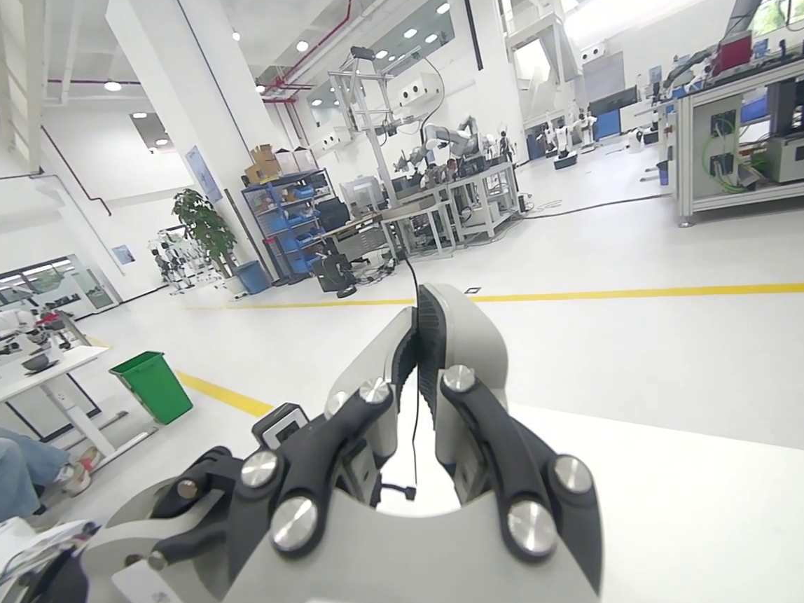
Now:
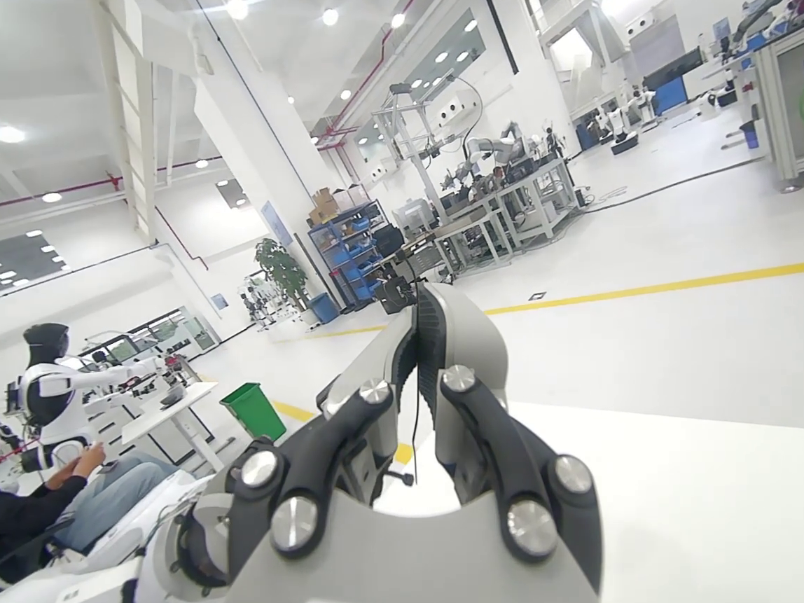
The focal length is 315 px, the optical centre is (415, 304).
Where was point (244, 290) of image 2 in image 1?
[157, 245]
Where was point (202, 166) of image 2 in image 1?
[112, 89]
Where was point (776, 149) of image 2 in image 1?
[680, 189]
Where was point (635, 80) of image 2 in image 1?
[582, 103]
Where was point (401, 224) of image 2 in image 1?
[348, 199]
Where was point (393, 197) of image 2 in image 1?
[343, 170]
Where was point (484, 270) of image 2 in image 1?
[426, 259]
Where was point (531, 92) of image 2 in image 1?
[491, 91]
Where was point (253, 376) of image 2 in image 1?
[157, 344]
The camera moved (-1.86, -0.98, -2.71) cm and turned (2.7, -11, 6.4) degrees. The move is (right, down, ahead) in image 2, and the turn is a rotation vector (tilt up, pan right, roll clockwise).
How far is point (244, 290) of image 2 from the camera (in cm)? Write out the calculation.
Match in image 1: (157, 245)
Lens distortion: small
Corrected for the turn = (157, 245) rotated by (-2.7, 11, -6.4) degrees = (243, 289)
Shift in x = 243 − 244 = -1 px, too small to triangulate
Depth by eye ≈ 642.3 cm
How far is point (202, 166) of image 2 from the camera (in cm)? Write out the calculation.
Match in image 1: (112, 89)
Lens distortion: small
Corrected for the turn = (112, 89) rotated by (-2.7, 11, -6.4) degrees = (200, 165)
Shift in x = 200 − 202 = -2 px, too small to triangulate
Depth by eye ≈ 645.8 cm
